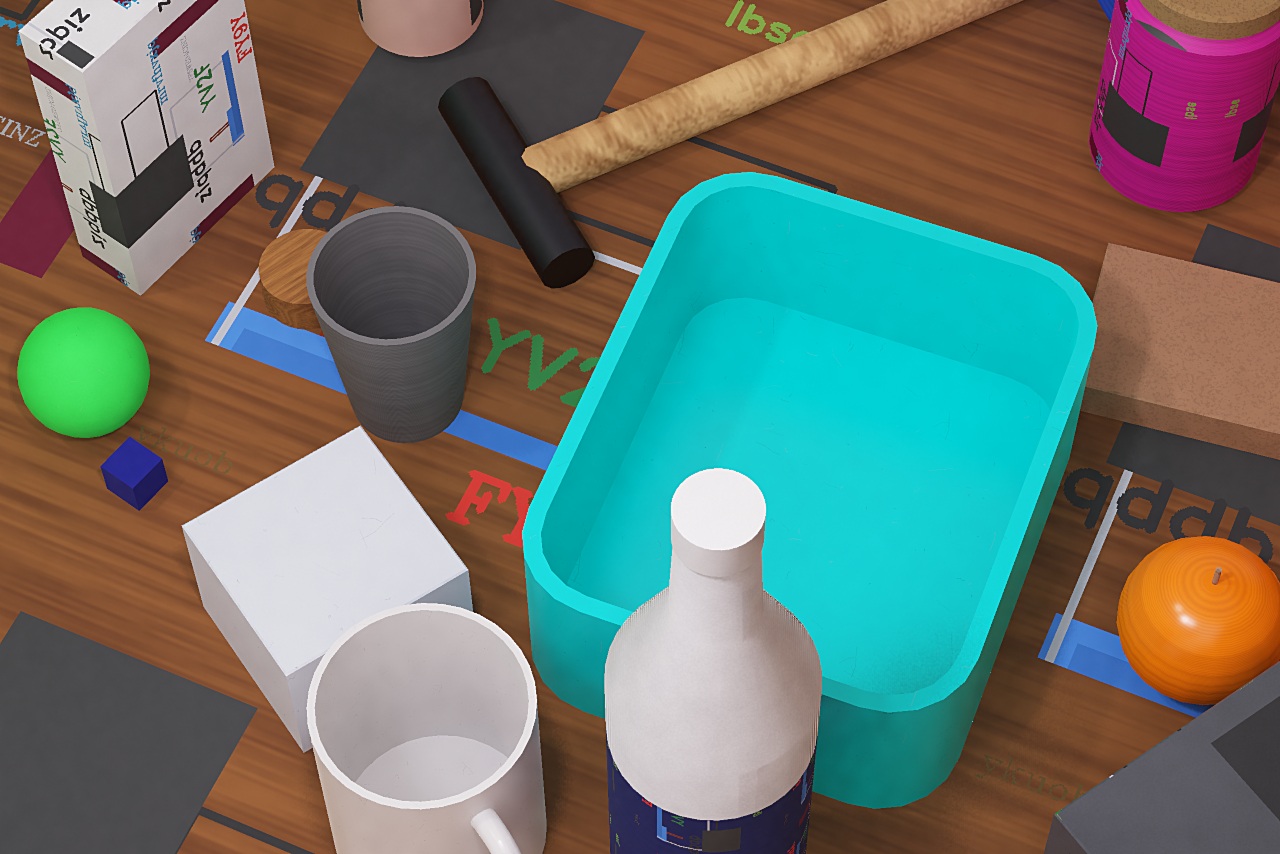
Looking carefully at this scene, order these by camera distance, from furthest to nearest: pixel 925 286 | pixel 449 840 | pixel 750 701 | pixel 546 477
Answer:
pixel 925 286, pixel 546 477, pixel 449 840, pixel 750 701

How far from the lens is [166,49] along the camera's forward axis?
49.50 inches

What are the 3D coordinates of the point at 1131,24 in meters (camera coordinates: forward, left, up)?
(1.286, -0.213, 0.174)

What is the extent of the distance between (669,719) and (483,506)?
0.300 m

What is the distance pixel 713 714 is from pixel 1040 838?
25.6 cm

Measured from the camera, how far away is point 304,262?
4.380ft

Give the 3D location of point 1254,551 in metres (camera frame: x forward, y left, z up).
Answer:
(1.276, -0.264, -0.053)

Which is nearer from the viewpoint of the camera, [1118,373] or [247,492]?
[247,492]

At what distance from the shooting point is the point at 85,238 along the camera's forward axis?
52.88 inches

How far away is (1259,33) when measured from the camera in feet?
4.168

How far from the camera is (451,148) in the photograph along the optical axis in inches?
54.89

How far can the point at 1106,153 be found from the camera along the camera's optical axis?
1362mm

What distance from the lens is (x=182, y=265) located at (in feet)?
4.460

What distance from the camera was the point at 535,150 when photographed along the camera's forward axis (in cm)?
136.2

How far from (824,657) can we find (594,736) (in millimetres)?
102

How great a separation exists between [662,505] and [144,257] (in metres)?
0.261

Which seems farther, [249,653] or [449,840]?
[249,653]
